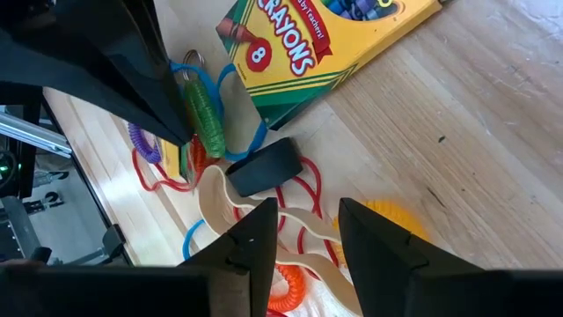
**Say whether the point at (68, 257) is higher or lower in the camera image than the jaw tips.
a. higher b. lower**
b. lower

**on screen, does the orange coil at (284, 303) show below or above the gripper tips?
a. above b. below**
b. below

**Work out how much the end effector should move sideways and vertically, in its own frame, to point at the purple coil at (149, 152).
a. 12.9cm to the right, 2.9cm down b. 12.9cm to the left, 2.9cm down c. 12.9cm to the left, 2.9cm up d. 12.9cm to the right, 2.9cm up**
b. 12.9cm to the left, 2.9cm down

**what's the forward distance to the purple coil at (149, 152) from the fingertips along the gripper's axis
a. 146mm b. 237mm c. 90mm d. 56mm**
a. 146mm

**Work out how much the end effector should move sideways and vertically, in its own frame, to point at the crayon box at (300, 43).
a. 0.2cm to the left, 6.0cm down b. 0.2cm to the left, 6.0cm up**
b. 0.2cm to the left, 6.0cm up

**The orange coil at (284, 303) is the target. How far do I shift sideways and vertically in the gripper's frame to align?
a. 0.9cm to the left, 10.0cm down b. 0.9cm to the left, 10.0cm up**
a. 0.9cm to the left, 10.0cm down

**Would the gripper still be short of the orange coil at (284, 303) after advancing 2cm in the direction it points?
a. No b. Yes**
b. Yes

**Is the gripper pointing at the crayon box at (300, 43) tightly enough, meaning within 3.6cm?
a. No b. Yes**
a. No

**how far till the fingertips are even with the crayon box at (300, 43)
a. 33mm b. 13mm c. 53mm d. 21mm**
c. 53mm

